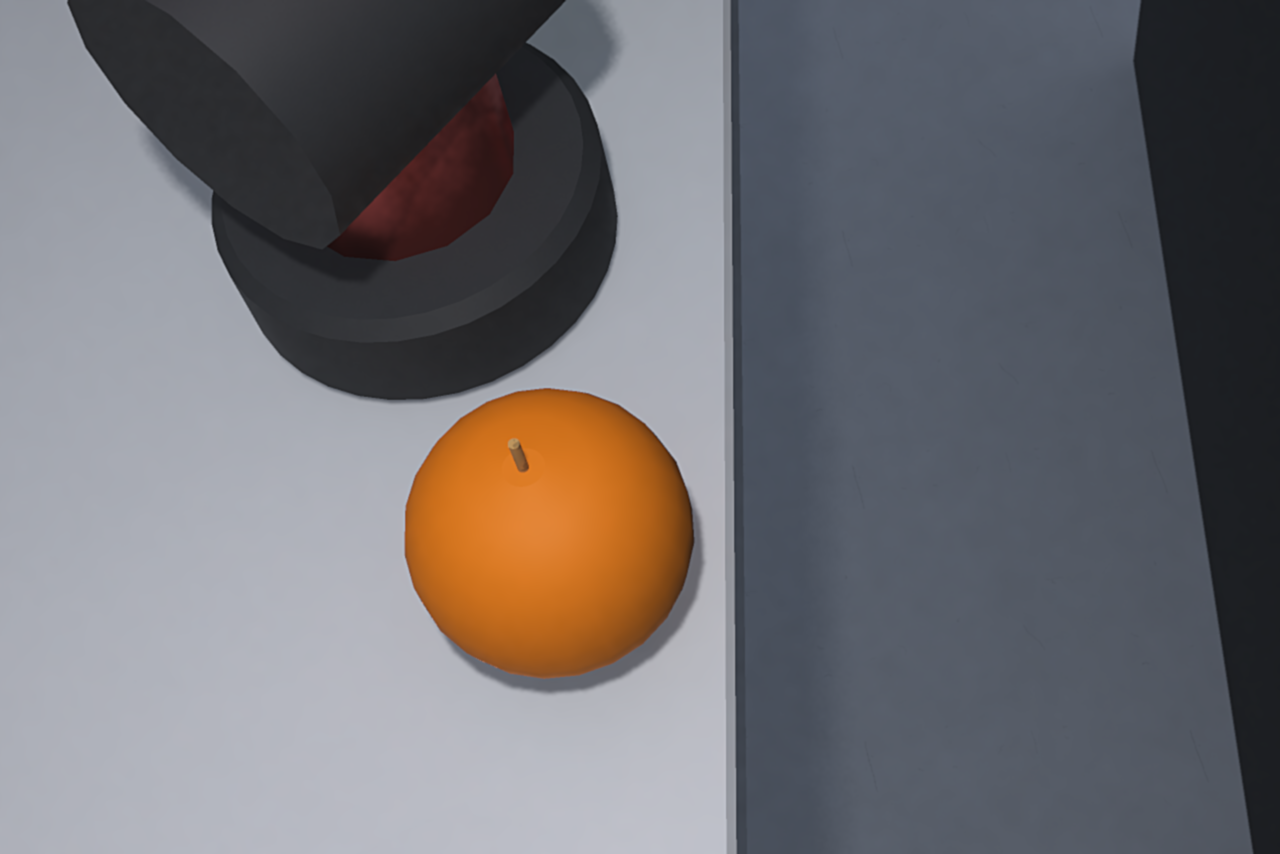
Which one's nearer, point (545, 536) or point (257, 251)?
point (545, 536)

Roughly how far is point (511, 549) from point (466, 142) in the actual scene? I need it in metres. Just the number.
0.106

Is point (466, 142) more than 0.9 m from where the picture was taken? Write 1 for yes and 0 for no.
0

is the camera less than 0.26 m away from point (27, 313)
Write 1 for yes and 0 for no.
0

